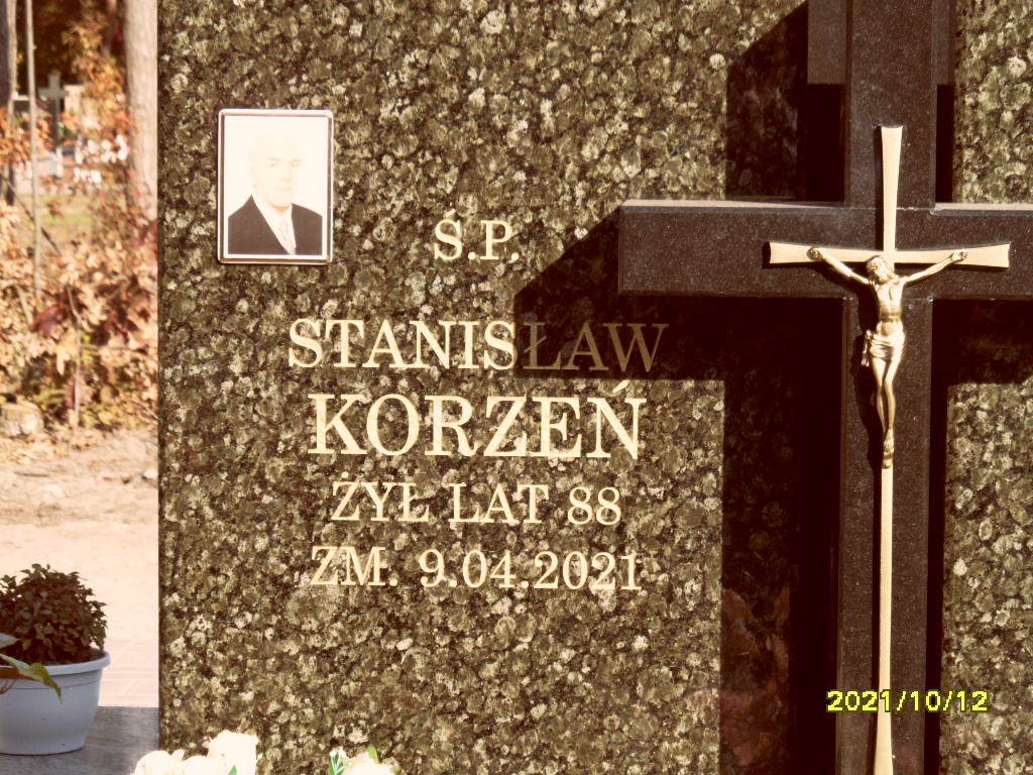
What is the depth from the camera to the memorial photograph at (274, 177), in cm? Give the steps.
Edges: (273, 109), (273, 263)
Physical span parallel to the image plane ≈ 15.6 cm
Span in pixels = 263 - 109 = 154 px
Focal length ≈ 2990 px
Depth = focal length · physical span / span in pixels = 2990 · 15.6 / 154 = 302.9 cm
